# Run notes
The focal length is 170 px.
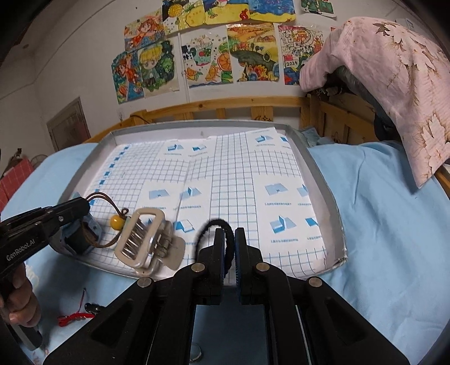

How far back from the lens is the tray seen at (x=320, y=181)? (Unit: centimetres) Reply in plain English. Looking through the camera, the tray seen at (x=320, y=181) is about 18.0 cm away.
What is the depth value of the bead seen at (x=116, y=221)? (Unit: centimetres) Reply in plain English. Along the camera's viewing axis, the bead seen at (x=116, y=221) is 16.5 cm out.
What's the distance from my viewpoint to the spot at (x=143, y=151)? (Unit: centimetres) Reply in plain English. The estimated depth of the spot at (x=143, y=151) from the camera is 26.7 cm.
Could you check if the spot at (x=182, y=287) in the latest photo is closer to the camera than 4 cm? no
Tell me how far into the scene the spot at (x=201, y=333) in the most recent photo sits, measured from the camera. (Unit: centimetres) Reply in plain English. Measured from the camera, the spot at (x=201, y=333) in the most recent photo is 10.4 cm away.
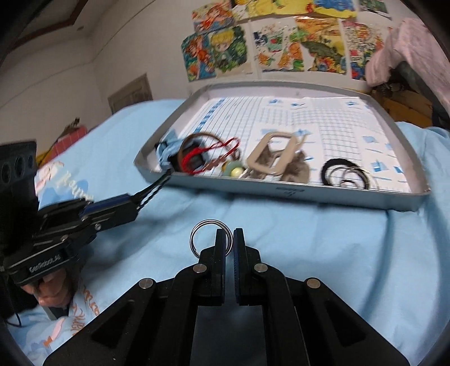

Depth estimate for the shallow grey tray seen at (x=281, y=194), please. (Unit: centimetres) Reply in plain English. The depth of the shallow grey tray seen at (x=281, y=194) is 14.7 cm.
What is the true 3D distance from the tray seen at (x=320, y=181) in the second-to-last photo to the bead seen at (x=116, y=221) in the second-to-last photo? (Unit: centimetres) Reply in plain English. Going straight from the tray seen at (x=320, y=181) in the second-to-last photo to the bead seen at (x=116, y=221) in the second-to-last photo covers 23.9 cm.
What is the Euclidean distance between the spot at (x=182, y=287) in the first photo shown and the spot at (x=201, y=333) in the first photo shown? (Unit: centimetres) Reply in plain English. The 3D distance between the spot at (x=182, y=287) in the first photo shown and the spot at (x=201, y=333) in the first photo shown comes to 8.8 cm.
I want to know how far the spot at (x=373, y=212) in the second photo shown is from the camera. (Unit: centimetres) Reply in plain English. The estimated depth of the spot at (x=373, y=212) in the second photo shown from the camera is 11.5 cm.
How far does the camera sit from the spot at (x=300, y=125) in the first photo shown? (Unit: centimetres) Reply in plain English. The distance between the lens and the spot at (x=300, y=125) in the first photo shown is 85.4 cm.
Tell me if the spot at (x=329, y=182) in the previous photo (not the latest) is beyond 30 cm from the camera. no
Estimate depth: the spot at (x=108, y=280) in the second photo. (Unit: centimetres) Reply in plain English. The camera depth at the spot at (x=108, y=280) in the second photo is 10.8 cm.
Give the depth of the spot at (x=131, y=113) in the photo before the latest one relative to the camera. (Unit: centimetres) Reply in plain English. The z-distance from the camera to the spot at (x=131, y=113) in the photo before the latest one is 98.1 cm.
